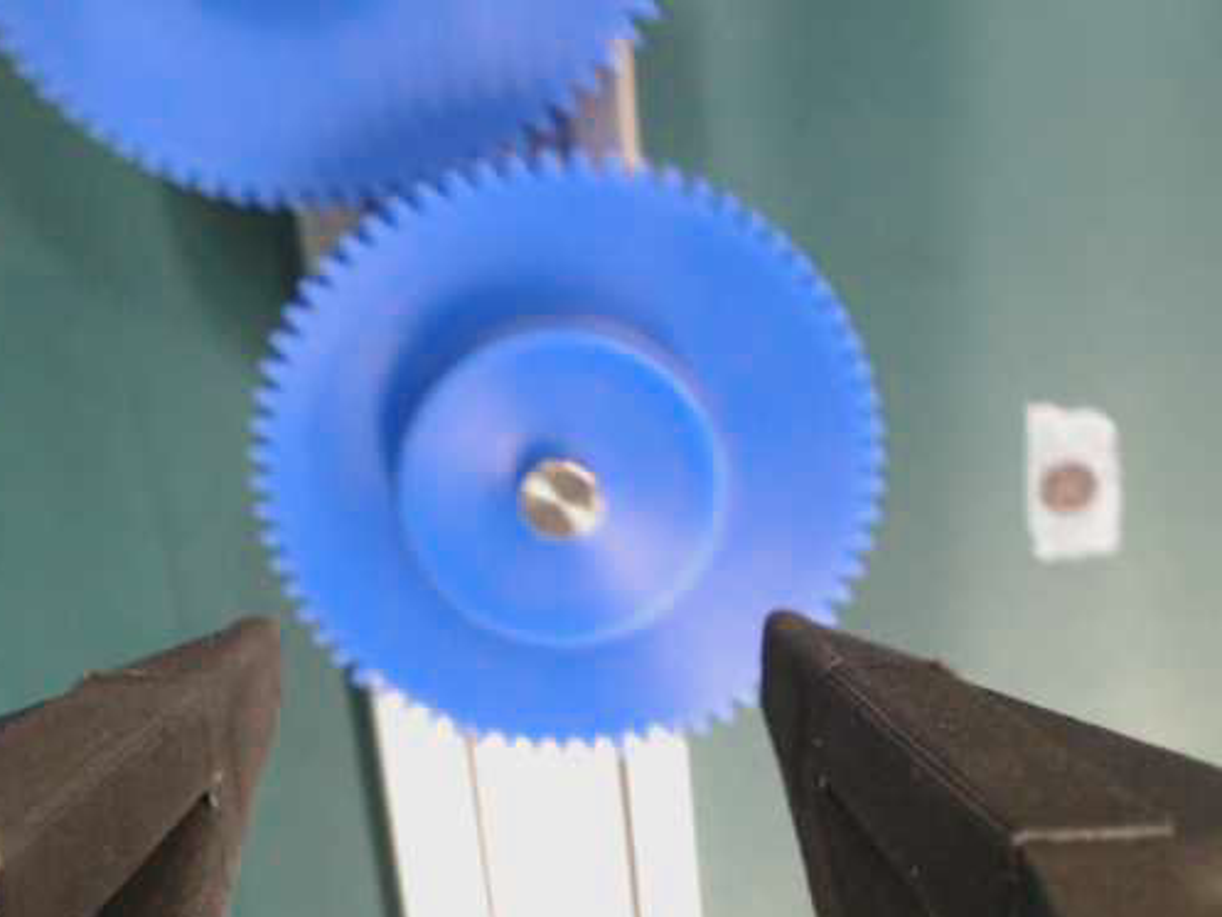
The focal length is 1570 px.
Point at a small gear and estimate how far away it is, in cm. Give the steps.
Location: (571, 431)
Endpoints: (567, 163), (567, 738)
Size in pixels = 738 - 163 = 575 px
True size ≈ 8.3 cm
Distance = focal length * true size / size in pixels = 1570 * 8.3 / 575 = 22.7 cm
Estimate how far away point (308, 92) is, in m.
0.267
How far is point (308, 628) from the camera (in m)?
0.350
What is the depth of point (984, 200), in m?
0.313
